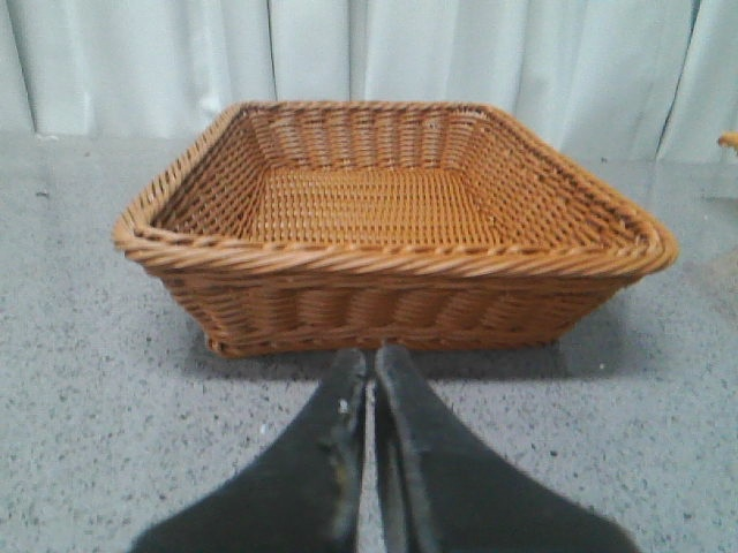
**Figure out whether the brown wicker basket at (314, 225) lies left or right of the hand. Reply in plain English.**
With the gripper as reference, the brown wicker basket at (314, 225) sits to the left.

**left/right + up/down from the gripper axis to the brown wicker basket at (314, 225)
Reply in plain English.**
In the end effector's frame, pointing the fingers straight at the brown wicker basket at (314, 225) calls for a shift of 3.4 centimeters to the left and 4.9 centimeters down.

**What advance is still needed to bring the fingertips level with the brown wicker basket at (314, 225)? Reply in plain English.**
Moving straight along its axis, the tool tip reaches the level of the brown wicker basket at (314, 225) after 28.2 centimeters.

